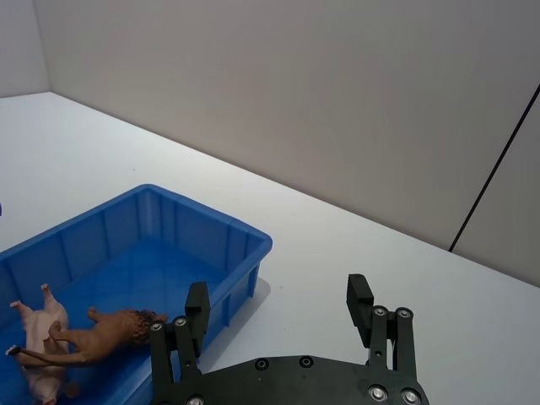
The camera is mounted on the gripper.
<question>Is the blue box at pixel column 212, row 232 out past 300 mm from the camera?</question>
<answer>yes</answer>
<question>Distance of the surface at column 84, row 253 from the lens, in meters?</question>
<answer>It's roughly 0.344 m from the lens.</answer>
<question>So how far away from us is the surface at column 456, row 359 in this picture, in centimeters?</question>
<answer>The camera is 33.8 cm from the surface at column 456, row 359.</answer>
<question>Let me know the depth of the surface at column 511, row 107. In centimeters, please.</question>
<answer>Depth: 39.9 cm.</answer>
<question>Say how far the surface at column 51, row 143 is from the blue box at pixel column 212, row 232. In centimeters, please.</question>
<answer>43.7 cm or so.</answer>
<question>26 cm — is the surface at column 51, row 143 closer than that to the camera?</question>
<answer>no</answer>
